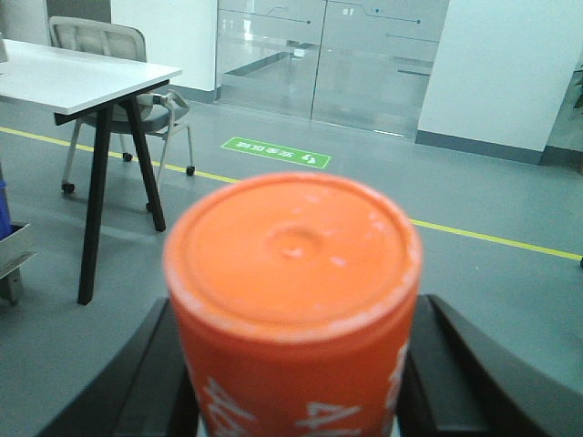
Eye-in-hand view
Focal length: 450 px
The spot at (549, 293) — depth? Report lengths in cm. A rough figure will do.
194
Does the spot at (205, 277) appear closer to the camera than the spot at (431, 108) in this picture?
yep
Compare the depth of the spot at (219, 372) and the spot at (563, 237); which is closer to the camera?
spot at (219, 372)
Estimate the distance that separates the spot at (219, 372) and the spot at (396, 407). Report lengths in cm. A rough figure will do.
4
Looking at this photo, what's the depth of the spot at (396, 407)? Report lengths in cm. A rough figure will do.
9
